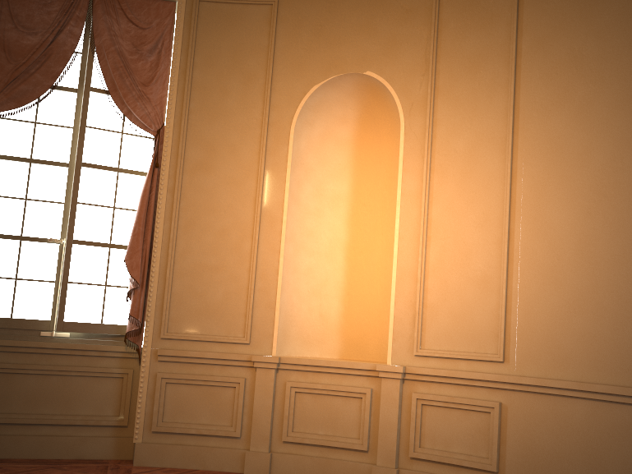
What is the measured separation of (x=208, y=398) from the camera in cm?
570

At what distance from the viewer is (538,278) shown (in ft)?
15.1

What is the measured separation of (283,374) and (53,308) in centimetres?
189

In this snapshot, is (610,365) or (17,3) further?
(17,3)

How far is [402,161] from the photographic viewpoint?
17.9ft

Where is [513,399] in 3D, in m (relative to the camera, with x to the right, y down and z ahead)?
(1.27, 1.05, 4.61)

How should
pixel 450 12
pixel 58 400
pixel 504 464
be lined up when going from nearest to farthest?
pixel 504 464, pixel 450 12, pixel 58 400

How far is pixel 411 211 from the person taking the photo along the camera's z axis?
17.6 ft

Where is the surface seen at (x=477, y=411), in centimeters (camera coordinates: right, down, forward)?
(108, 117, 480)

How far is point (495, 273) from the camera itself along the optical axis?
4852 millimetres

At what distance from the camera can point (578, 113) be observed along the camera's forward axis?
4.53 m

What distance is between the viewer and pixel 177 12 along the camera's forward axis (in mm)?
6132

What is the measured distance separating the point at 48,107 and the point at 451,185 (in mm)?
3308

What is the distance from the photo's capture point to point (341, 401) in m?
5.40

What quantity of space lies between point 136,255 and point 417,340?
89.3 inches

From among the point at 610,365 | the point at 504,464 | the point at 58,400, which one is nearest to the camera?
the point at 610,365

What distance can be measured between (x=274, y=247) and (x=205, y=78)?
1518 millimetres

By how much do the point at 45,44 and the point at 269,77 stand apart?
1.72 meters

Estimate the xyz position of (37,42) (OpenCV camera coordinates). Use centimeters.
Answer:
(-214, -150, 585)

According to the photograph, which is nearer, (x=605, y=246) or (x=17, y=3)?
(x=605, y=246)

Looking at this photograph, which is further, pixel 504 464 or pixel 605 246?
pixel 504 464

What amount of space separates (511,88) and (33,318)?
4.02 m

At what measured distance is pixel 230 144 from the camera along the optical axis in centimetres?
597
